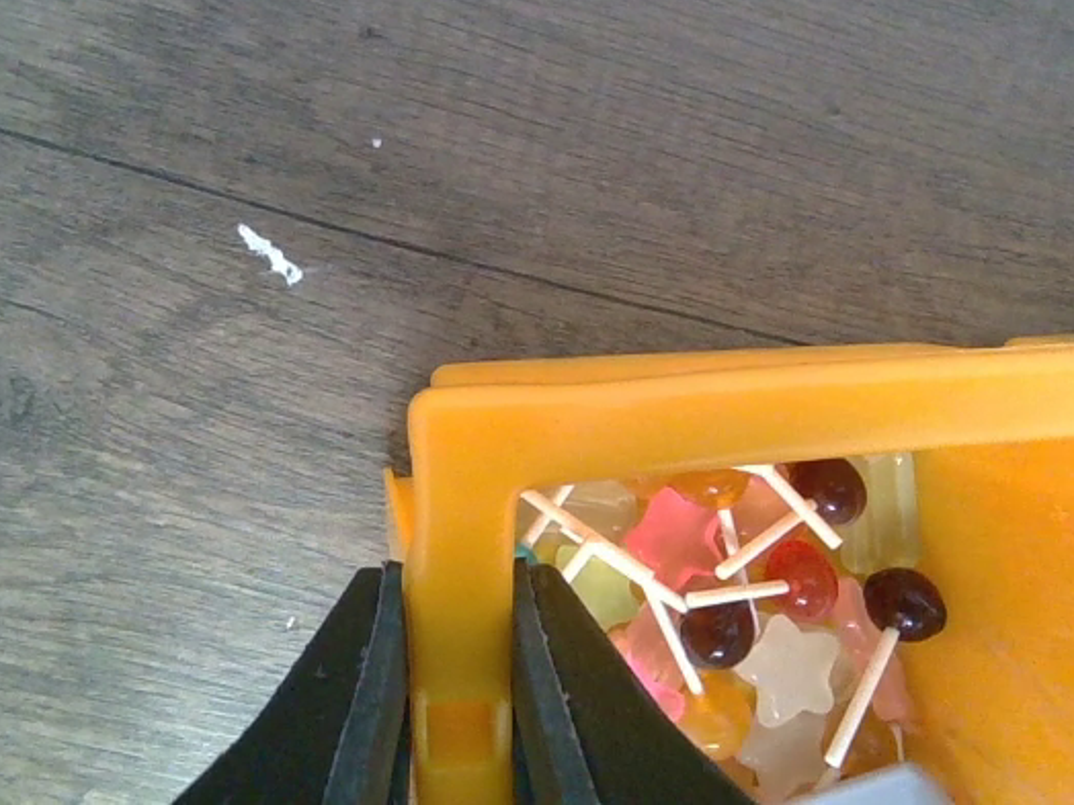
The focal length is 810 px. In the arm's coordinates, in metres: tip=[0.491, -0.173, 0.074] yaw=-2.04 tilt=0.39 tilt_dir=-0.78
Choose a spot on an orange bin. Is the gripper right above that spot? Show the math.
Orange bin: pixel (1001, 425)
Spot straight below the gripper: (460, 612)
Error right in the picture ≈ 0.059 m
Error up in the picture ≈ 0.023 m
Picture right, in the arm's axes = (cos(yaw), sin(yaw)) = (cos(-2.04), sin(-2.04)) = (-0.452, -0.892)
Picture up, in the arm's axes = (-sin(yaw), cos(yaw)) = (0.892, -0.452)
Move = error right × picture right + error up × picture up = 0.059 × (-0.452, -0.892) + 0.023 × (0.892, -0.452) = (-0.006, -0.063) m
New position = tip + move = (0.491, -0.173) + (-0.006, -0.063) = (0.485, -0.236) m
Distance to move = √((-0.006)² + (-0.063)²) = 0.063 m
Lined up (within 0.02 m)? 0.063 ≥ 0.02, so no
